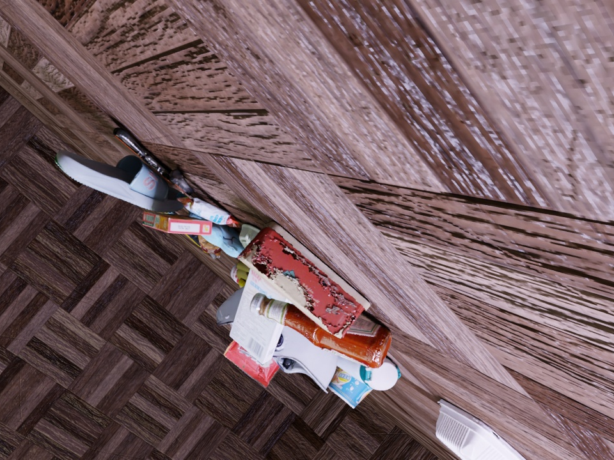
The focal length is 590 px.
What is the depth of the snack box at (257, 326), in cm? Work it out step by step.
Edges: (250, 270), (264, 365)
Real size across the line of sight ≈ 16.2 cm
Apparent size = √((264 - 250)² + (365 - 270)²) = 96 px
Depth = focal length × real size / apparent size = 590 × 16.2 / 96 = 99.6 cm
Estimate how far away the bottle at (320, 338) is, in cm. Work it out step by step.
Edges: (254, 295), (388, 350)
Real size across the line of sight ≈ 21.0 cm
Apparent size = √((388 - 254)² + (350 - 295)²) = 145 px
Depth = focal length × real size / apparent size = 590 × 21.0 / 145 = 85.4 cm
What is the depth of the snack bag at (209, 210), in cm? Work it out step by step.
Edges: (177, 198), (240, 226)
Real size across the line of sight ≈ 11.2 cm
Apparent size = √((240 - 177)² + (226 - 198)²) = 69 px
Depth = focal length × real size / apparent size = 590 × 11.2 / 69 = 95.8 cm
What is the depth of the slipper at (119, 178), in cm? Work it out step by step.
Edges: (55, 155), (183, 206)
Real size across the line of sight ≈ 24.5 cm
Apparent size = √((183 - 55)² + (206 - 155)²) = 138 px
Depth = focal length × real size / apparent size = 590 × 24.5 / 138 = 104.7 cm
